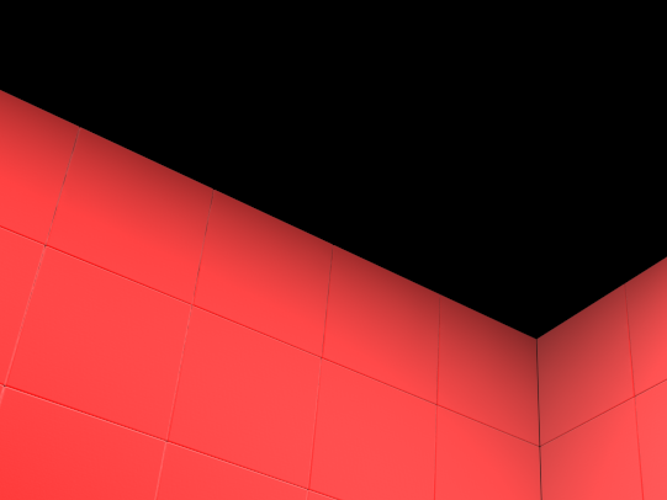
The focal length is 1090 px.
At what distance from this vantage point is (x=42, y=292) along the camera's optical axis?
10.8ft

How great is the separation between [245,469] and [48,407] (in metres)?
0.64

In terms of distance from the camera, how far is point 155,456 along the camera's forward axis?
3225mm

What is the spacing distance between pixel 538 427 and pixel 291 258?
1191 millimetres

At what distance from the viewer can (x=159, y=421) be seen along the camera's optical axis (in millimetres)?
3292

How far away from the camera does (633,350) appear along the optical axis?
12.9 feet

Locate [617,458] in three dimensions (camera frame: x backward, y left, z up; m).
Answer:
(-3.76, -0.99, -0.73)

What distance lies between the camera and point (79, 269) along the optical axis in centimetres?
341

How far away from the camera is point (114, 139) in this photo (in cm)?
376

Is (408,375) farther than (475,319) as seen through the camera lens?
No

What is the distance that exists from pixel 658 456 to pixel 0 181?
2.30m

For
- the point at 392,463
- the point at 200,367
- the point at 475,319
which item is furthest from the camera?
the point at 475,319

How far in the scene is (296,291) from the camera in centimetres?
386

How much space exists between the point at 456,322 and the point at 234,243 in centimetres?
98

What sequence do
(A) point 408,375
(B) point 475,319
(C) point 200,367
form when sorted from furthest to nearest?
(B) point 475,319, (A) point 408,375, (C) point 200,367

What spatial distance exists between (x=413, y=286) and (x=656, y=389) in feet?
3.29

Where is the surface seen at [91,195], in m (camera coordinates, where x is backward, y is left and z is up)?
(-3.58, 0.78, 0.17)

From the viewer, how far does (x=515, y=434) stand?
162 inches

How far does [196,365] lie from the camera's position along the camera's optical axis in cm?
347

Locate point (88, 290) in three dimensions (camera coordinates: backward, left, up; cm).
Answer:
(-339, 75, -12)

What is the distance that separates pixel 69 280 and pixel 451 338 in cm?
152

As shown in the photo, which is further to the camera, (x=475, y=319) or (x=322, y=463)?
(x=475, y=319)
